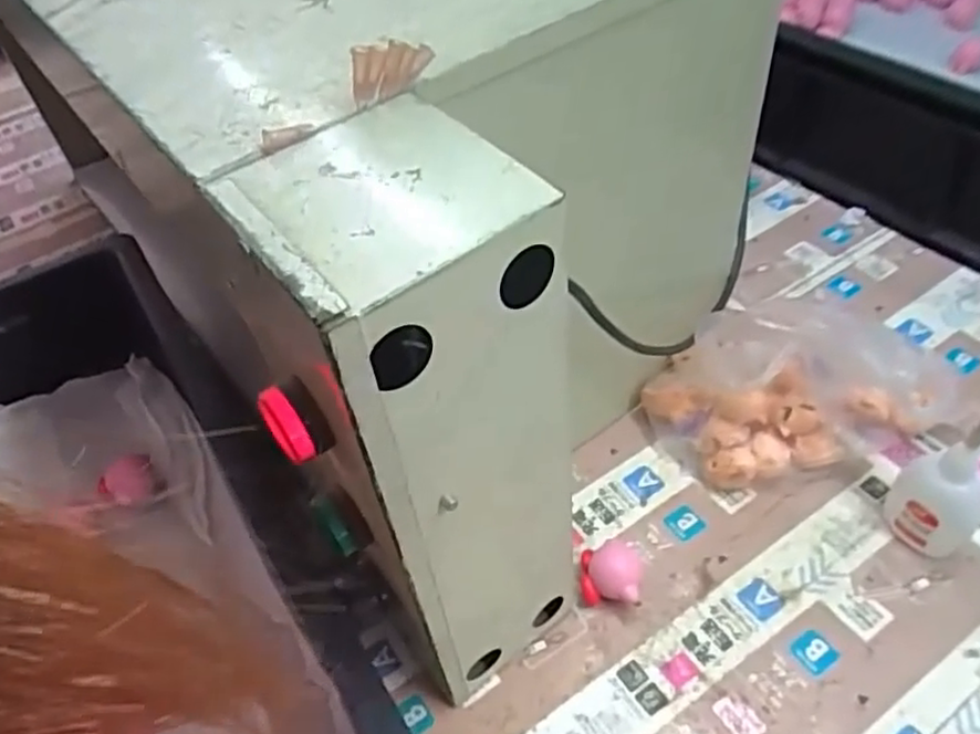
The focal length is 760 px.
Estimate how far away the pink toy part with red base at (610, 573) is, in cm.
42.3
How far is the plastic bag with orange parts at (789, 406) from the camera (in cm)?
46.0
